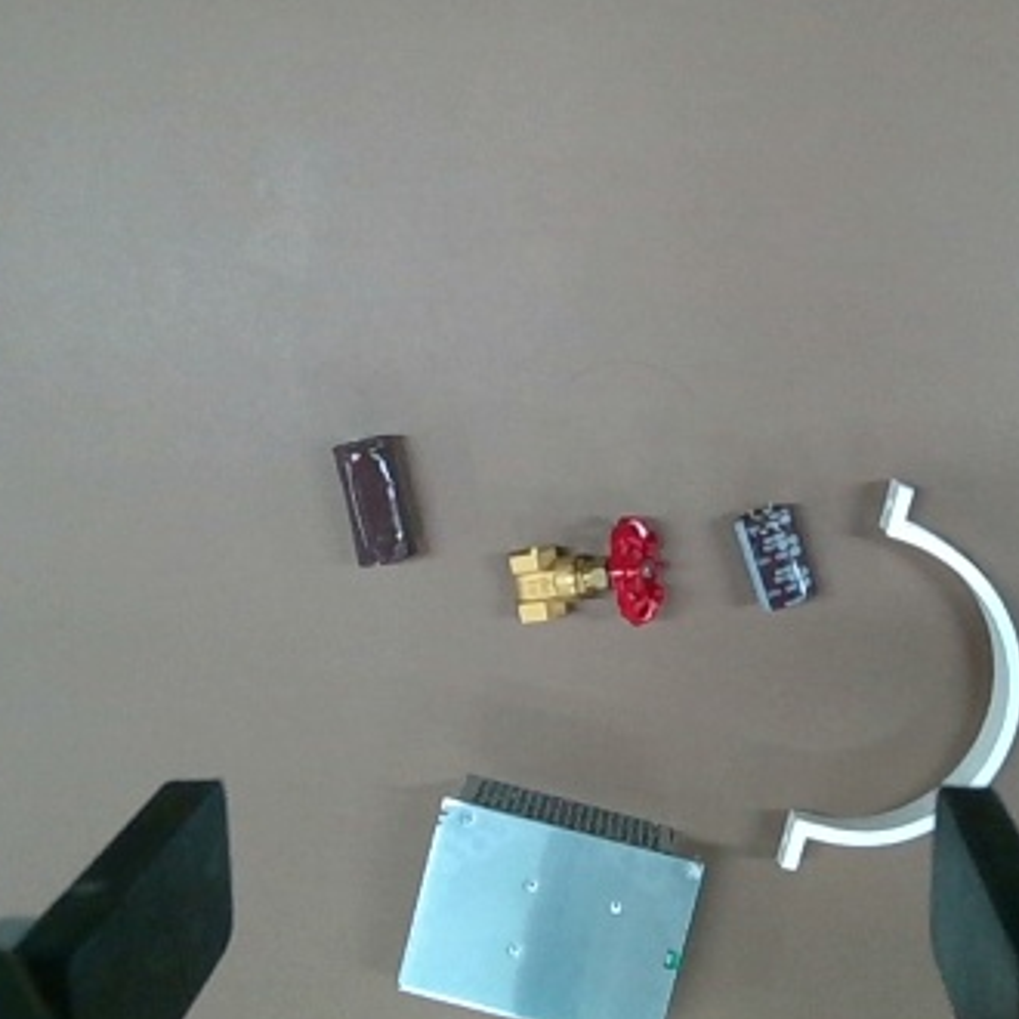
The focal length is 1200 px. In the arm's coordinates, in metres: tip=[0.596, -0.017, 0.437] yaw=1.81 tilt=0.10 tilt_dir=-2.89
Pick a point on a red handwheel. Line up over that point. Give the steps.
Red handwheel: at (634, 541)
Where the gripper would land: (637, 537)
Offset right in the picture ≈ -0.001 m
Offset up in the picture ≈ -0.002 m
Picture right, in the arm's axes = (cos(yaw), sin(yaw)) = (cos(1.81), sin(1.81)) = (-0.237, 0.972)
Picture up, in the arm's axes = (-sin(yaw), cos(yaw)) = (-0.972, -0.237)
Move = offset right × picture right + offset up × picture up = -0.001 × (-0.237, 0.972) + (-0.002) × (-0.972, -0.237) = (0.002, 0.000) m
Goal = tip + move = (0.596, -0.017) + (0.002, 0.000) = (0.598, -0.017) m
Length of the move = √(0.002² + 0.000²) = 0.002 m
Lined up before moving (within 0.02 m)? 0.002 < 0.02, so yes
